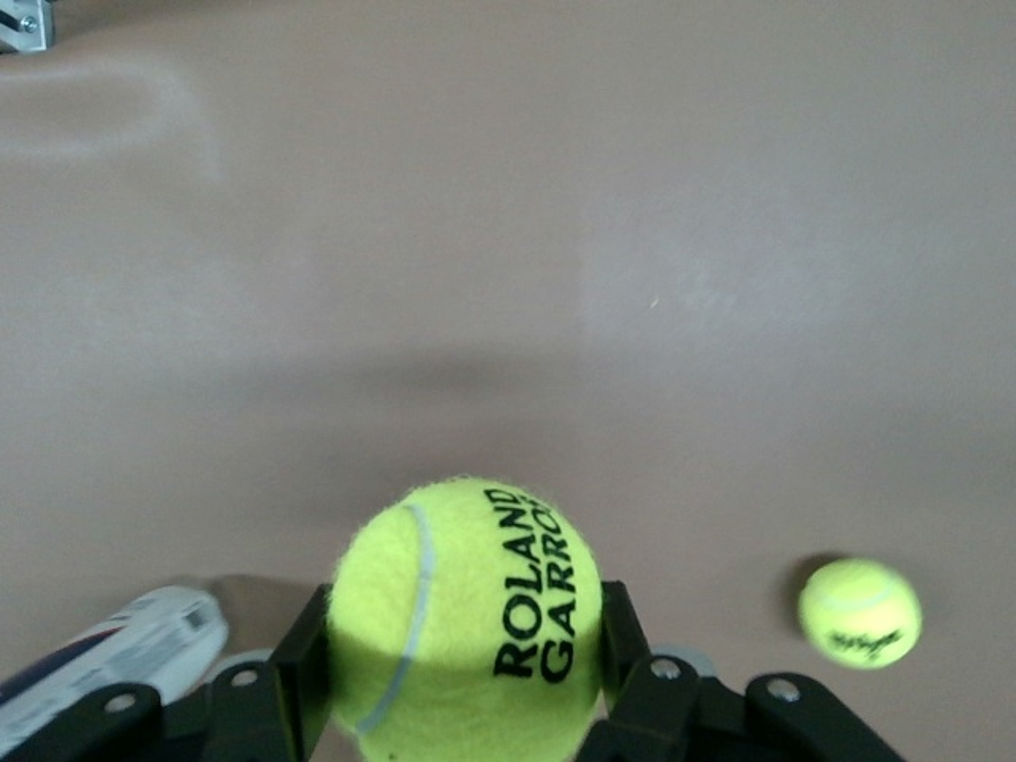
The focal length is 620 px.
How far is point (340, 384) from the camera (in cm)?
47.4
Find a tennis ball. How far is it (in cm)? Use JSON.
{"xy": [467, 602], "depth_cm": 11.8}
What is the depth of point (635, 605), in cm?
46.0
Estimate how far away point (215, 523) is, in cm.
49.8
